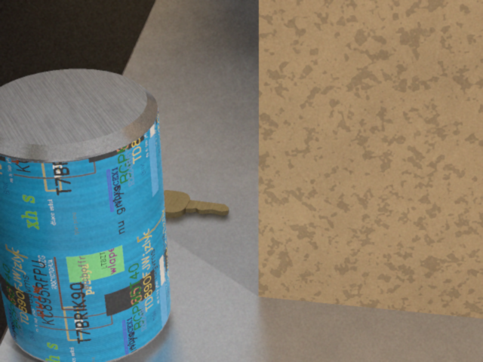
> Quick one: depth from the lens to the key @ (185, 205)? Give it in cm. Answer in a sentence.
The key @ (185, 205) is at a depth of 48.3 cm.
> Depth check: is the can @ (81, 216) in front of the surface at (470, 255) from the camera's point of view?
Yes
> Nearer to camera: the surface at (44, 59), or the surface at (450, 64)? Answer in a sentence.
Looking at the surface at (44, 59) and the surface at (450, 64), what sits nearer the lens is the surface at (450, 64).
